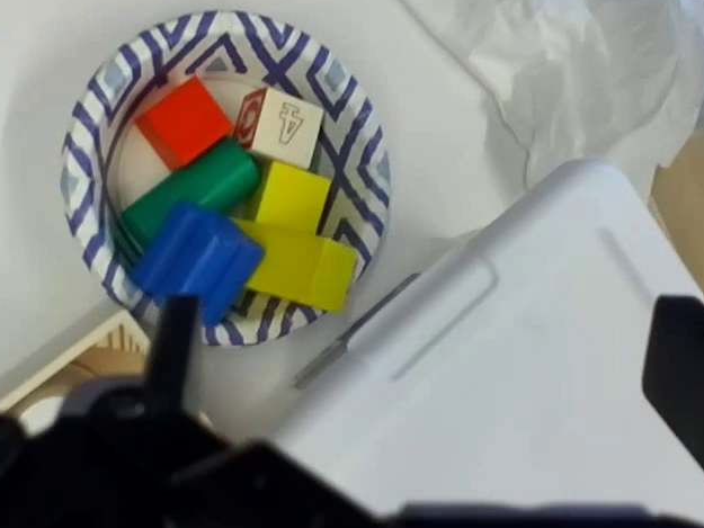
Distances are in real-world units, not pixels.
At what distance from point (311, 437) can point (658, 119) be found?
10.62 inches

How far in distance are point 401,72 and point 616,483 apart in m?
0.224

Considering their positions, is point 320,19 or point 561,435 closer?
point 561,435

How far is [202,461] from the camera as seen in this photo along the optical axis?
0.323ft

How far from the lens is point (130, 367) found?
13.39 inches

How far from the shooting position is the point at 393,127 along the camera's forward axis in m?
0.438

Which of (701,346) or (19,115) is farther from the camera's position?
(19,115)

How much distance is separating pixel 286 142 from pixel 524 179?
0.156 metres

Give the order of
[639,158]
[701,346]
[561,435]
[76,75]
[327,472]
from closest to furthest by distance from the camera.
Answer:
[701,346] → [327,472] → [561,435] → [76,75] → [639,158]

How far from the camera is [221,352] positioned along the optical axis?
40.4 centimetres

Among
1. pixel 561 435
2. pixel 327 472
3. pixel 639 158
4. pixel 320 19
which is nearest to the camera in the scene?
pixel 327 472

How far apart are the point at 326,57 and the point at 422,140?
0.085 meters

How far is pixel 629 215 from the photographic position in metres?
0.346

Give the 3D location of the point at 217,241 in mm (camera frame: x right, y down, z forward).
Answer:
(-57, -10, 343)

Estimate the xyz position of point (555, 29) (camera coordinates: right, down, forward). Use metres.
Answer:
(0.105, -0.122, 0.436)

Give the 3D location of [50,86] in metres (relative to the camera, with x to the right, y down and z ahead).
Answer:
(-0.140, -0.082, 0.368)

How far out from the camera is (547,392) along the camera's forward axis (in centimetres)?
33.5

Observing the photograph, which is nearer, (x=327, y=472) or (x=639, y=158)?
(x=327, y=472)

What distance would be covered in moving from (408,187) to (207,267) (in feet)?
0.453

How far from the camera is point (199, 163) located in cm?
36.8

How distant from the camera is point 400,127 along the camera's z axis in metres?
0.439

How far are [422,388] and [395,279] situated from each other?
13.3 cm

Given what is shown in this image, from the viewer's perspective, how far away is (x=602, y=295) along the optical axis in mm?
343
